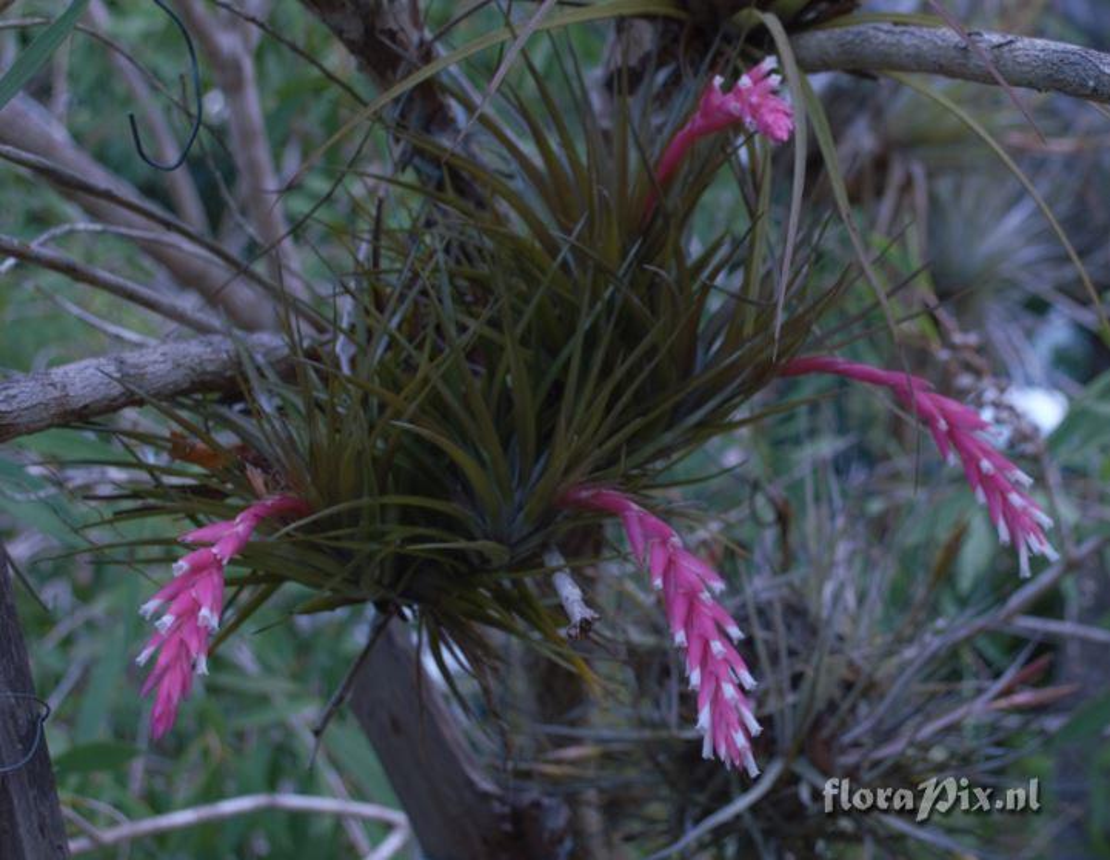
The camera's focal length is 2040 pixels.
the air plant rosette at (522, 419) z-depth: 0.788 m
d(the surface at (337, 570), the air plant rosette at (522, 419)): 0.092 m
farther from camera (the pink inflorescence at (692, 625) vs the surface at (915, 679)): The surface at (915, 679)
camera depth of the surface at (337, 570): 0.784 m
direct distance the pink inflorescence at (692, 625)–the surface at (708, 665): 0.016 m
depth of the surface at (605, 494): 0.766 m
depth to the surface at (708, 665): 0.704 m
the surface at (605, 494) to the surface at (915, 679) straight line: 0.360 m
